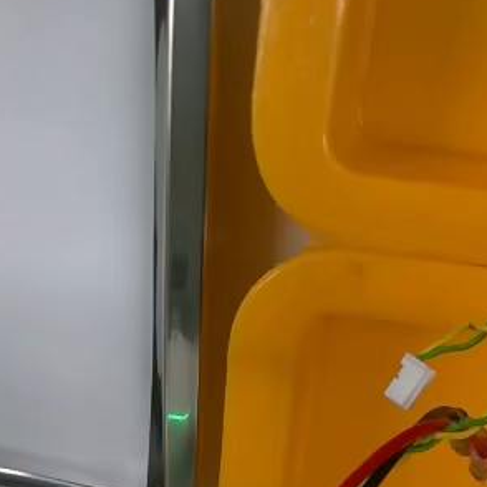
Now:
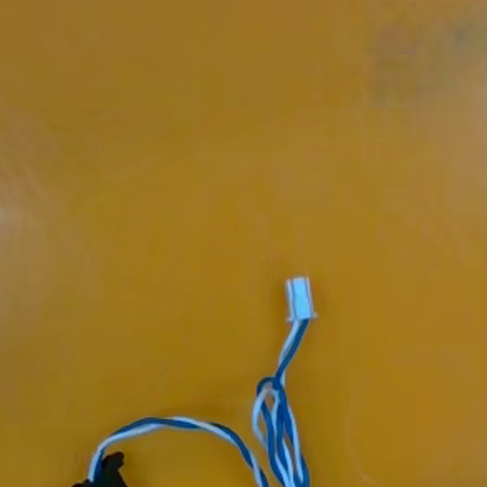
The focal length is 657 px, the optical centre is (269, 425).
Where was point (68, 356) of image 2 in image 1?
out of view
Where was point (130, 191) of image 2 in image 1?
out of view
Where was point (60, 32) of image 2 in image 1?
out of view
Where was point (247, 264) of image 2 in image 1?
out of view
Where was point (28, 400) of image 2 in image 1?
out of view
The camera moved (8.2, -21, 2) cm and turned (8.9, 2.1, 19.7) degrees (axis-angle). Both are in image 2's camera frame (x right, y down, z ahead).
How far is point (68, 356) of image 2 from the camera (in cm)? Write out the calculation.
Match in image 1: out of view, so can't triangulate
Estimated depth ≈ 13.4 cm
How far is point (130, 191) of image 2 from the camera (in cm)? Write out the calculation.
Match in image 1: out of view, so can't triangulate
Estimated depth ≈ 12.4 cm
